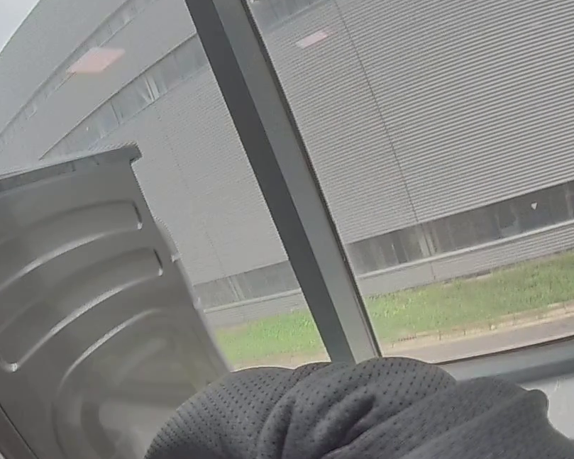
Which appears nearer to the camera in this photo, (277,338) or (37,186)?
(37,186)

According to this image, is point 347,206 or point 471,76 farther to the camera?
point 347,206

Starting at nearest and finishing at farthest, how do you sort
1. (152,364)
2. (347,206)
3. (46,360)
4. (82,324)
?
(46,360)
(82,324)
(152,364)
(347,206)

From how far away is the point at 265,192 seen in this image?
0.799 meters

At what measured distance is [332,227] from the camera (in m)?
0.912

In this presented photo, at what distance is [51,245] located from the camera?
42.9 cm

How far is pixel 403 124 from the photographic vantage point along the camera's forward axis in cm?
77.9

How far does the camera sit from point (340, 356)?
858mm

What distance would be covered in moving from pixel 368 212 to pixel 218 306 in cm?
55.8

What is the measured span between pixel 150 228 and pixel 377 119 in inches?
21.00

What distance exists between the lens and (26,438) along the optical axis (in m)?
0.327

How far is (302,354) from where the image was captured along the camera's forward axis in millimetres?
1069

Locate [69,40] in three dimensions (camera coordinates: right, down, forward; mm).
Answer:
(-722, -633, 1043)

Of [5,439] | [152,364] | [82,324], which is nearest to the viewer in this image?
[5,439]

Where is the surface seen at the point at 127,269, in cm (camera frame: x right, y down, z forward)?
(-24.0, 5.9, 52.7)

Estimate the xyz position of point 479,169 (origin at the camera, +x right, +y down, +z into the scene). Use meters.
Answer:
(0.424, -0.133, 0.751)

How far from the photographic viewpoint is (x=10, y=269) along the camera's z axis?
0.375 metres

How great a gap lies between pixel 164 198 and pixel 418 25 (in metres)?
0.826

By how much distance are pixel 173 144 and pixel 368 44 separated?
0.585 m

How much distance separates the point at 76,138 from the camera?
45.52 inches

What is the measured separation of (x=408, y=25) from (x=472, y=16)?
0.446ft

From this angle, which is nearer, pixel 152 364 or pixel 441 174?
pixel 152 364

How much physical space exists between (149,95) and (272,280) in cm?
63.5
